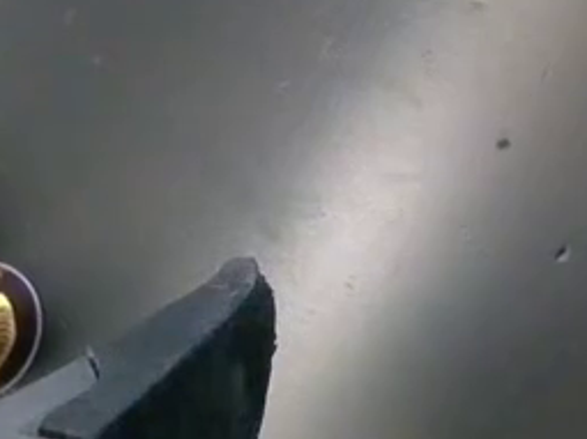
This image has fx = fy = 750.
Input: How far is point [192, 405] from me, looking through this camera? Use a full sentence.
Output: Along the camera's viewing axis, point [192, 405] is 8.0cm out.
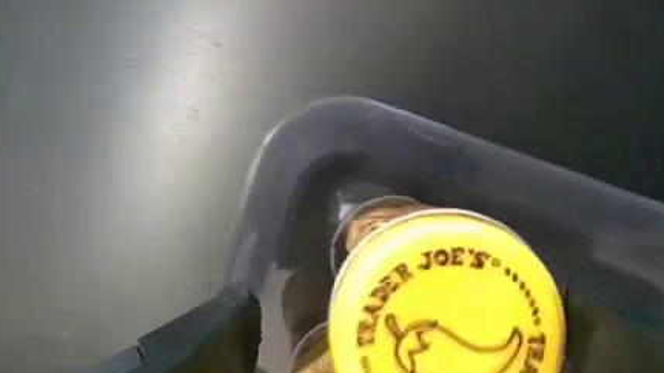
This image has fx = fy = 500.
Input: How far is point [77, 290] from me, looking through this camera? Use a full sentence.
Output: Along the camera's viewing axis, point [77, 290] is 20.8cm out.
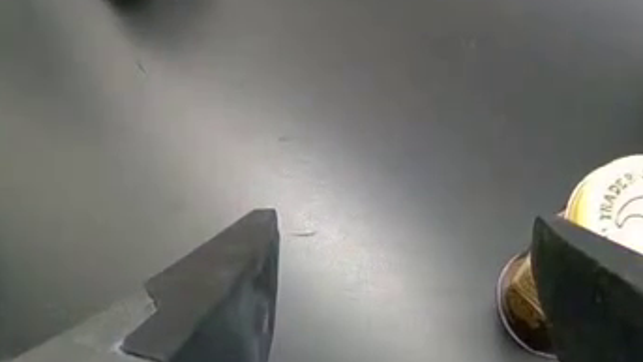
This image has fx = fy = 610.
Input: How far is point [45, 331] from me, looking through this camera? Use a full sentence.
Output: Along the camera's viewing axis, point [45, 331] is 28.3cm out.
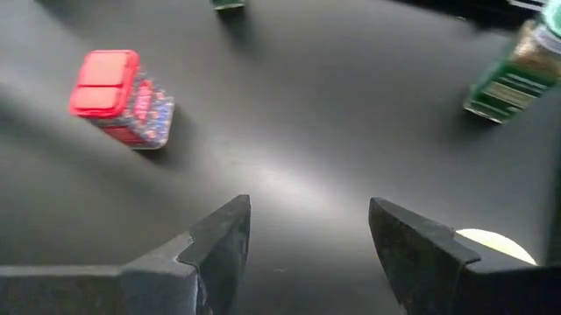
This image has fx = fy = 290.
Input: How far is point [526, 36] from me, looking through this camera? Use a full sentence.
Output: Along the camera's viewing axis, point [526, 36] is 21.3cm out.
